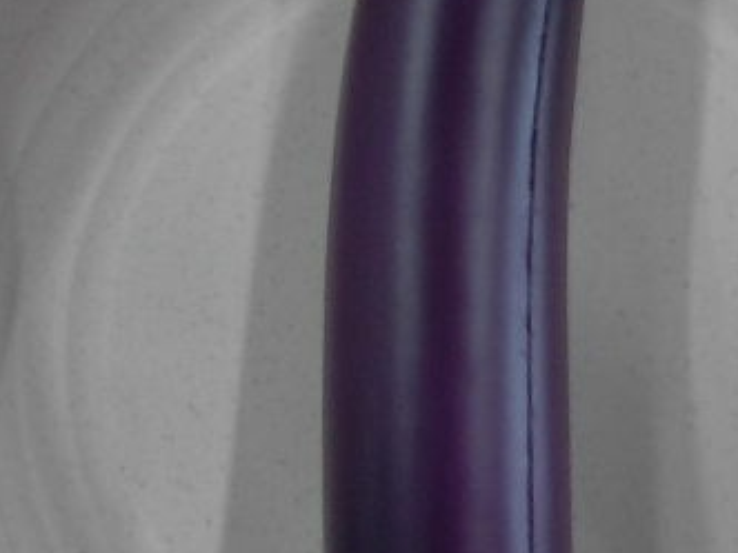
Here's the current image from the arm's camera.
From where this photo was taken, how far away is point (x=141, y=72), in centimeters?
20.6 centimeters

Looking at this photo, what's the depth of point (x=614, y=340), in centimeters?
19.1 centimeters

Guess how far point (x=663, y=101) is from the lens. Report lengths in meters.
0.194 meters

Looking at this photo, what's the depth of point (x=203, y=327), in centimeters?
20.3 centimeters

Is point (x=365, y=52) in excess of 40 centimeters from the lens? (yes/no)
No

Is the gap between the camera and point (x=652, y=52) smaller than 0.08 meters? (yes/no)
No

